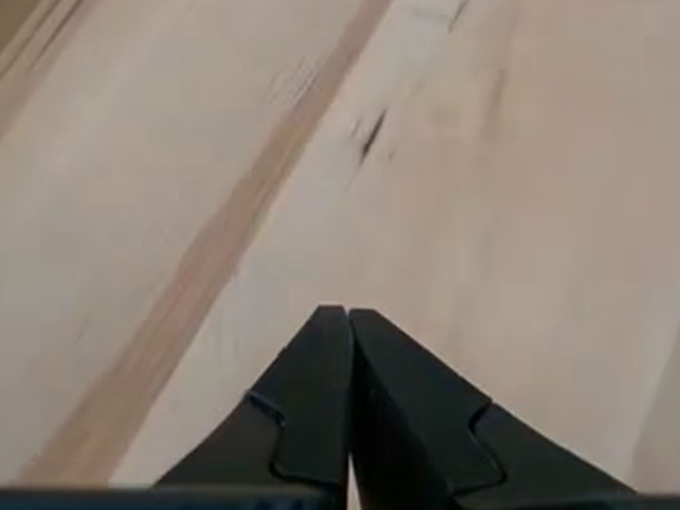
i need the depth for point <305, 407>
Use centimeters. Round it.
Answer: 7 cm
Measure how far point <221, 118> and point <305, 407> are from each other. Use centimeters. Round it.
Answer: 10 cm
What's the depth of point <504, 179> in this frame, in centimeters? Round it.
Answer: 16 cm
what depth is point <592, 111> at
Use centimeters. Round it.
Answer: 17 cm
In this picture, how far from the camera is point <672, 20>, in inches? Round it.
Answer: 7 in
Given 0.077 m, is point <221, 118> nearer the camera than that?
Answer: No
